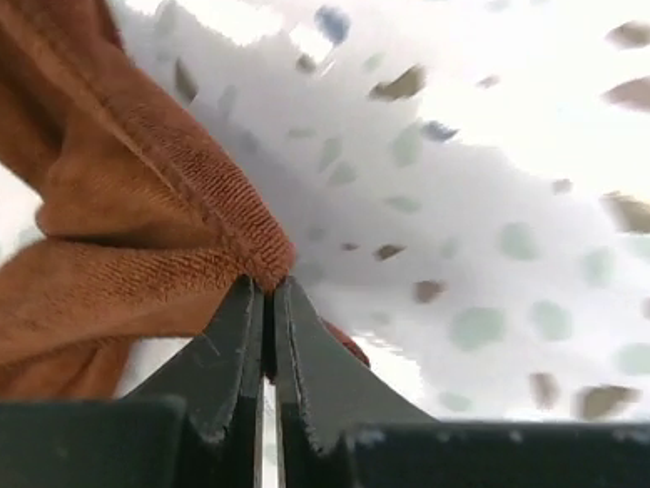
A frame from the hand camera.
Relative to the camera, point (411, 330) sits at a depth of 25.5 centimetres.
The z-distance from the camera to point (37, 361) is 25.3 centimetres.
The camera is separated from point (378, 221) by 25.4 centimetres.
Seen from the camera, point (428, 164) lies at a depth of 24.7 centimetres.
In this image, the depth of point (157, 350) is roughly 27.5 centimetres.
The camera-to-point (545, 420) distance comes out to 3.5 centimetres.
